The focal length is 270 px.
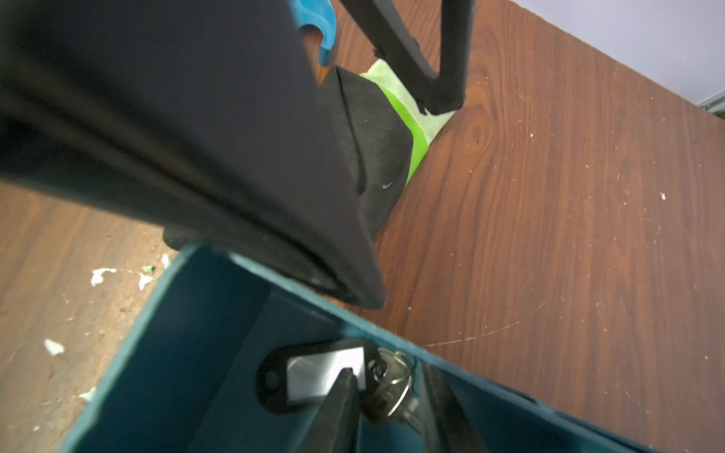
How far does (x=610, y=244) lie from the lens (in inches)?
10.76

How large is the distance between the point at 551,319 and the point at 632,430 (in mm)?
112

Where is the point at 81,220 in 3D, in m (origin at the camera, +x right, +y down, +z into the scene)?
(-0.173, -0.003, 0.172)

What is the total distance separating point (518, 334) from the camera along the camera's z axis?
0.219 metres

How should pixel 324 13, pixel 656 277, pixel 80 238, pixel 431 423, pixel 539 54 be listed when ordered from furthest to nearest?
pixel 539 54, pixel 656 277, pixel 324 13, pixel 80 238, pixel 431 423

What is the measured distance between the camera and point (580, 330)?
0.234 m

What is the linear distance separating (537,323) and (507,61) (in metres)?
0.282

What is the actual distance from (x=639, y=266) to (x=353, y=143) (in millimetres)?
333

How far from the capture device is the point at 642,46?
0.338 metres

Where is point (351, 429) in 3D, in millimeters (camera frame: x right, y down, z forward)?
(-3, 57, 79)

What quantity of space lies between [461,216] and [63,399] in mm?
283

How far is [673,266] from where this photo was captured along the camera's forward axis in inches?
11.31

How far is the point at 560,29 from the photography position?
34.8 cm

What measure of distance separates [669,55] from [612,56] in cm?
6.6

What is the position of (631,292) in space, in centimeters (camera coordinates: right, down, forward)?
(28.2, 6.5, 26.2)

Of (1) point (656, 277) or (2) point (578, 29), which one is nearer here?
(1) point (656, 277)

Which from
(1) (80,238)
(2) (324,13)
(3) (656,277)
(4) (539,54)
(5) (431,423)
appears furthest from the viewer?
(4) (539,54)

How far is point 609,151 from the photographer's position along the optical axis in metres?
0.316

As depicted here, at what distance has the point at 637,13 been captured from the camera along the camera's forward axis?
31.4 cm

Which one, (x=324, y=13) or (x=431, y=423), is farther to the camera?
(x=324, y=13)

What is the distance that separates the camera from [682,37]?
0.319 metres

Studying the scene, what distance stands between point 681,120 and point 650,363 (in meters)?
0.364

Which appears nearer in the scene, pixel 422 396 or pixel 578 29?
pixel 422 396
